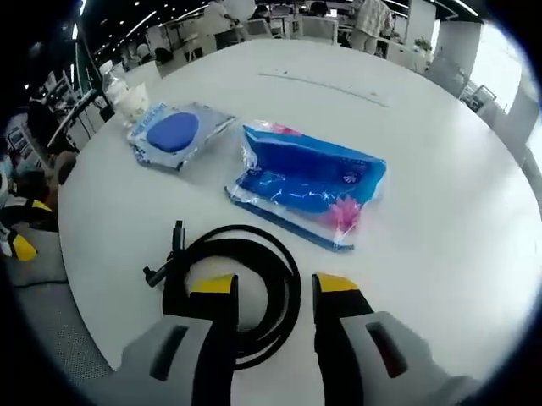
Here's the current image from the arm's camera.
Q: How broad is the blue flowered packet at (307, 183)?
A: 7.8 cm
Q: From the camera, how far is the blue flowered packet at (307, 183)?
A: 15.4 cm
